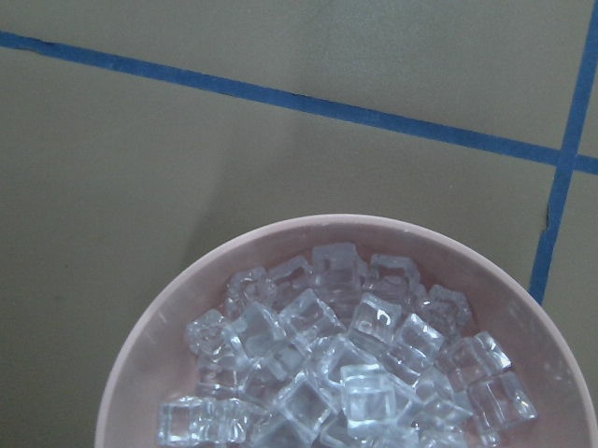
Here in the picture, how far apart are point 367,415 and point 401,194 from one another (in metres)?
0.135

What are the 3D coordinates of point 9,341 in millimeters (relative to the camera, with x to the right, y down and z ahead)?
(-189, 77, 280)

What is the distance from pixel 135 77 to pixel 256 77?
0.254 feet

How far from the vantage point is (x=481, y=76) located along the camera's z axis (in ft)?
0.875

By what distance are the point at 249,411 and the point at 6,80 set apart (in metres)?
0.258

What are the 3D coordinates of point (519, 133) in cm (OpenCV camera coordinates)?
(13.5, -5.5, 26.6)

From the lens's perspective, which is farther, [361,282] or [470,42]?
[470,42]

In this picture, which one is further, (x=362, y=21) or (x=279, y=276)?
(x=362, y=21)

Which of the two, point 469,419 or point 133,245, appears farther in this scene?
point 133,245

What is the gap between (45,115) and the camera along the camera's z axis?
0.916ft

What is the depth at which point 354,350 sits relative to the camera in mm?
204

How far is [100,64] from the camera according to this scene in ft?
0.910

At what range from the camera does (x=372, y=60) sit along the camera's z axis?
270 millimetres

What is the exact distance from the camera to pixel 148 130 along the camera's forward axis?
0.906 ft

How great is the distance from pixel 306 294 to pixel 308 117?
11.6cm

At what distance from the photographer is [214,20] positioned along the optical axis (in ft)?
0.899

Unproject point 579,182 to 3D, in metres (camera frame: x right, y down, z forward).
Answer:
(0.172, -0.025, 0.264)

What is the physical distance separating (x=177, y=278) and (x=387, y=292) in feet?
0.342

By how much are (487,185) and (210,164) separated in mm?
173

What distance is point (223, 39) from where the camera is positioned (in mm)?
274

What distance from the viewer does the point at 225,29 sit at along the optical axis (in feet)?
0.898
